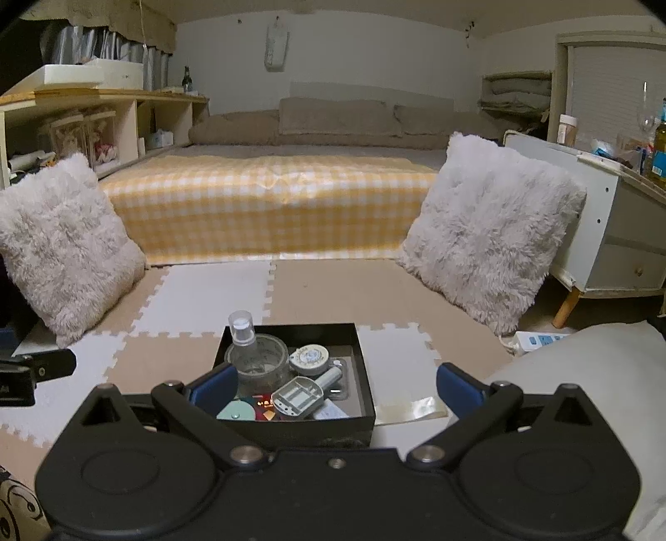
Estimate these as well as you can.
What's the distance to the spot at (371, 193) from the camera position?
Maybe 68.6 centimetres.
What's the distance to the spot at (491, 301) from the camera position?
Maybe 54.0 centimetres.
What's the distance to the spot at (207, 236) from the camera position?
Maybe 70.9 centimetres.
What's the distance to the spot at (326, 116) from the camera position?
Maybe 160.8 centimetres.
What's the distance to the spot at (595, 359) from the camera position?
Maybe 32.4 centimetres.
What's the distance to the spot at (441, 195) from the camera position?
Maybe 63.6 centimetres.
